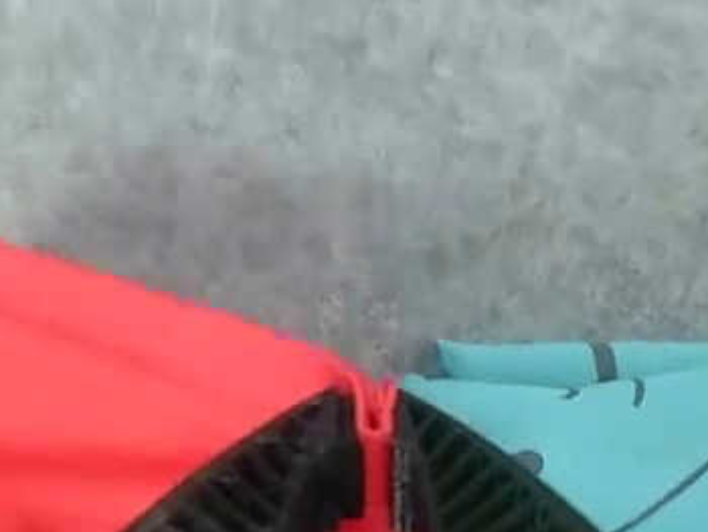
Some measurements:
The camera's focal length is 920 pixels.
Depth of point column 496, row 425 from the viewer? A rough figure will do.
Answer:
178 mm
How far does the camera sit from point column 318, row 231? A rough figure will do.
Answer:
202 mm
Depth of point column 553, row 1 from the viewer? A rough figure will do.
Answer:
204 mm
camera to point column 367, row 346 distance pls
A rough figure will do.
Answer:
203 mm
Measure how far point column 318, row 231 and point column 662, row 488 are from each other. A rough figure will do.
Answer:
92 mm
